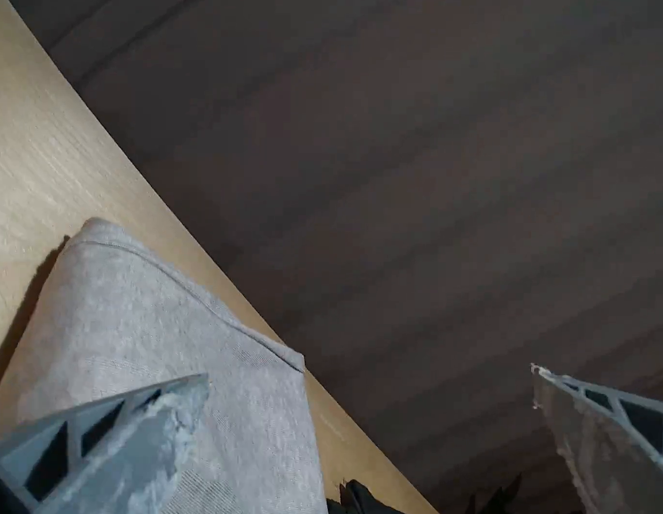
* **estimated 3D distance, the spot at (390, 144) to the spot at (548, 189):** 369 mm
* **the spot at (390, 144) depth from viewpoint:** 937 mm
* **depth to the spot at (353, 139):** 933 mm
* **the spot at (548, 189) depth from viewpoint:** 984 mm
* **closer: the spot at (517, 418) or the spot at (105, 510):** the spot at (105, 510)
